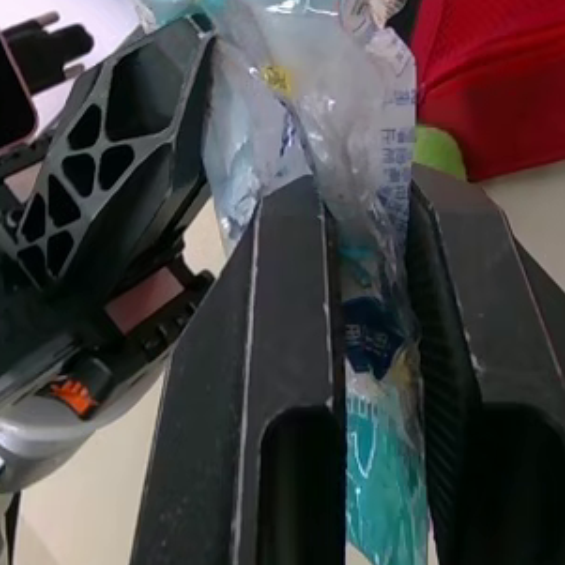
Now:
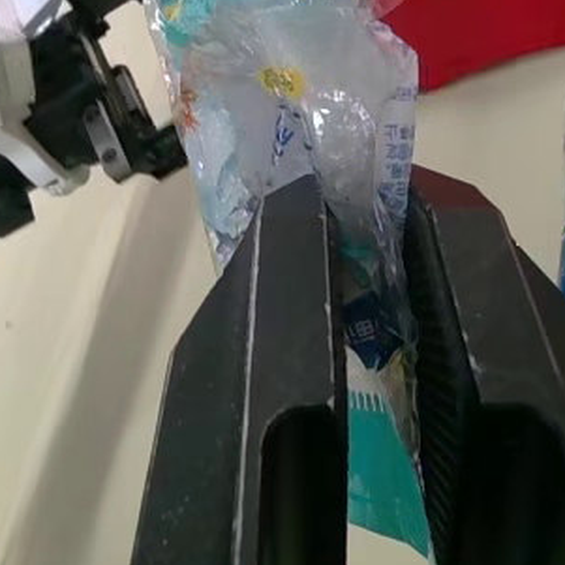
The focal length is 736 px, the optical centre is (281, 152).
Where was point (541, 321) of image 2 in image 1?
on the gripper
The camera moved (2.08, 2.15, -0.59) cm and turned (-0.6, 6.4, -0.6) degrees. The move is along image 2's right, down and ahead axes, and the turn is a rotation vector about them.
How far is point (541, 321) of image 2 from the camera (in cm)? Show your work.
Match in image 1: it moves with the camera, so can't triangulate
Depth by eye ~ 6.5 cm
